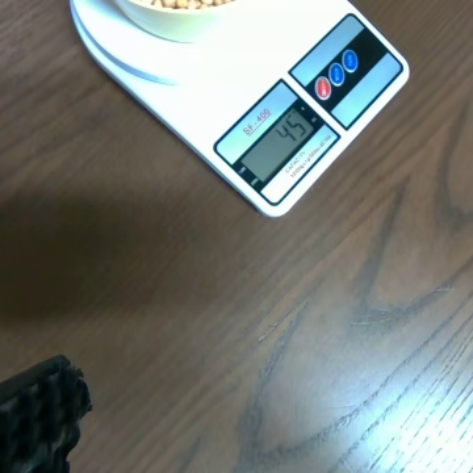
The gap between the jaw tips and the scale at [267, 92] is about 22 centimetres.
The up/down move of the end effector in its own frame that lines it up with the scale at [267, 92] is 3 centimetres up.
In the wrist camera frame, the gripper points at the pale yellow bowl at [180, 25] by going up.
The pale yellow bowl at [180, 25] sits 24 centimetres from the camera.
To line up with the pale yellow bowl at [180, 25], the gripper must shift left.
